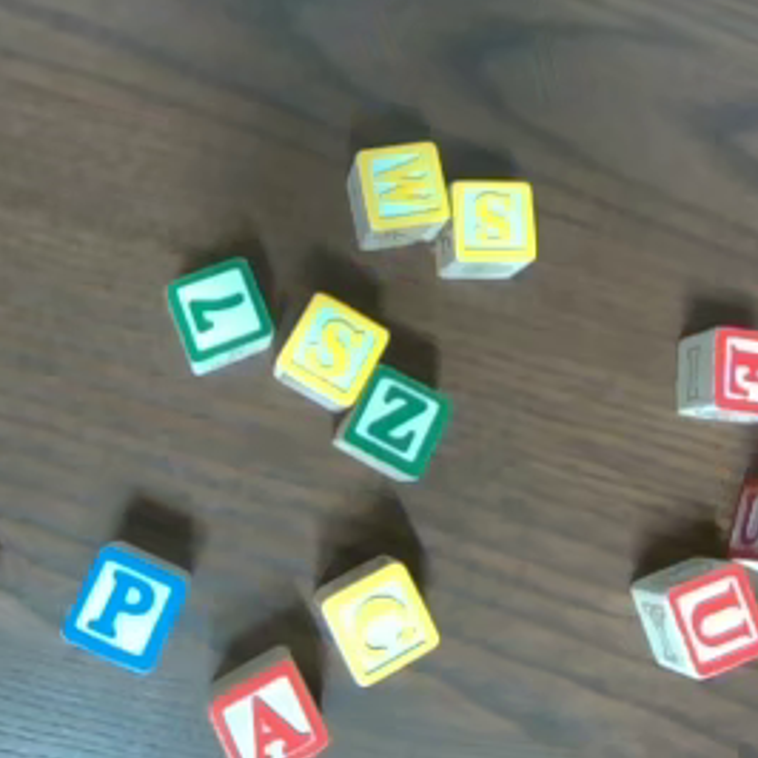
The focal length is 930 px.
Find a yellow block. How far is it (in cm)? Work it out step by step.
Location: (380, 622)
Edge pixels: (354, 571), (402, 668)
Span in pixels = √((402 - 354)² + (668 - 571)²) = 108 px
True span ≈ 3.4 cm
Depth = focal length · true span / span in pixels = 930 · 3.4 / 108 = 29.3 cm
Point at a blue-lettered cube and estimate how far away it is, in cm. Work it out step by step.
Location: (132, 596)
Edge pixels: (102, 659), (153, 557)
Span in pixels = √((153 - 102)² + (659 - 557)²) = 114 px
True span ≈ 3.3 cm
Depth = focal length · true span / span in pixels = 930 · 3.3 / 114 = 26.9 cm
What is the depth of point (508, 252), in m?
0.334
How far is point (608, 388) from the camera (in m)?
0.357
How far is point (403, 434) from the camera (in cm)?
31.3
